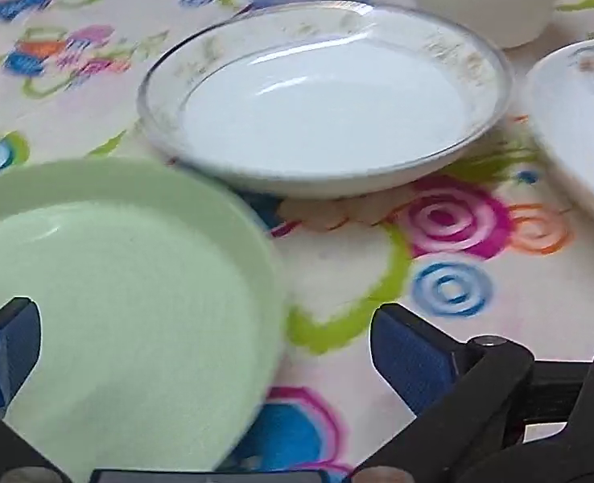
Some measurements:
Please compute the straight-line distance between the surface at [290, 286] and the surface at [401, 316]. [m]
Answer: 0.091 m
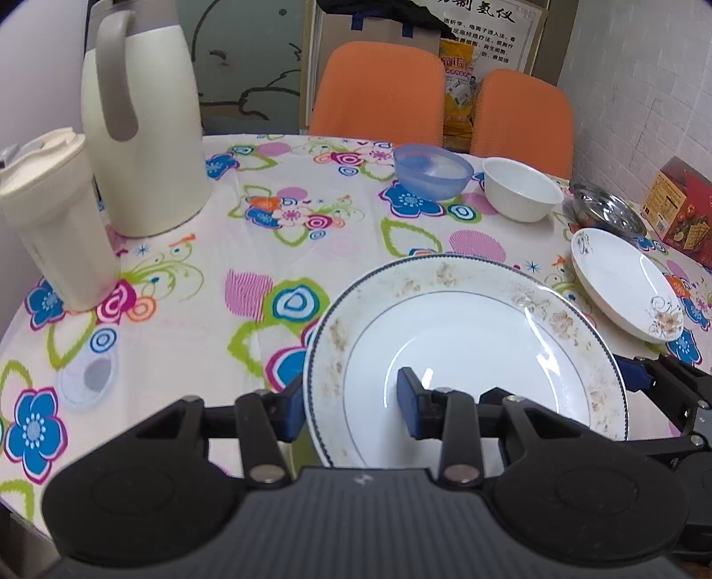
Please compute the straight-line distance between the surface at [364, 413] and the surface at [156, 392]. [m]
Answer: 0.146 m
